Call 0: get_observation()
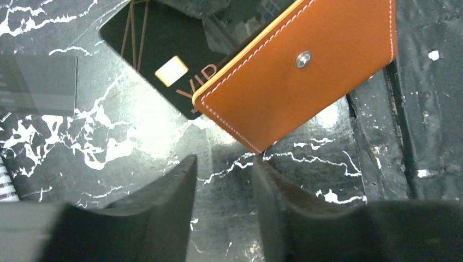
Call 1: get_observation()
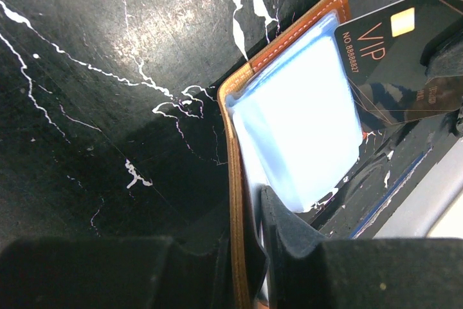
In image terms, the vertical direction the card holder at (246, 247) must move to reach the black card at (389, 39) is up.
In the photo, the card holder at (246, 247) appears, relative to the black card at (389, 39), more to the left.
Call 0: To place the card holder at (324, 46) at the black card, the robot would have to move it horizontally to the left in the image.
